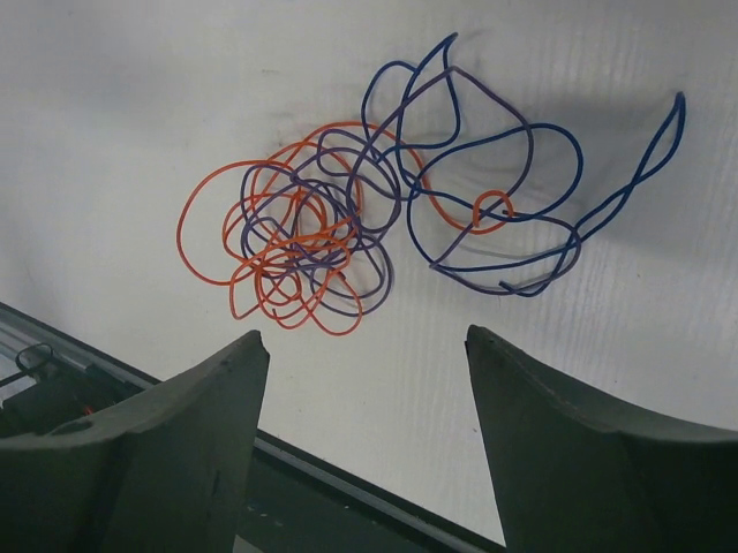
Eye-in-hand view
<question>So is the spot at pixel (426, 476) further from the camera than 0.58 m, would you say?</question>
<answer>no</answer>
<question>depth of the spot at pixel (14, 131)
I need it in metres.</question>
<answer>approximately 0.386 m</answer>
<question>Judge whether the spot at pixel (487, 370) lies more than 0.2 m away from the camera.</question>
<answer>no</answer>
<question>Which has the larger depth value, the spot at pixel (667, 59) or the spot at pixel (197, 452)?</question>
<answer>the spot at pixel (667, 59)</answer>
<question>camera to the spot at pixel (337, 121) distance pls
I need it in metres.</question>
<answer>approximately 0.218 m</answer>
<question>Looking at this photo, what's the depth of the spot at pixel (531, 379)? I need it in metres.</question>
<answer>approximately 0.096 m</answer>
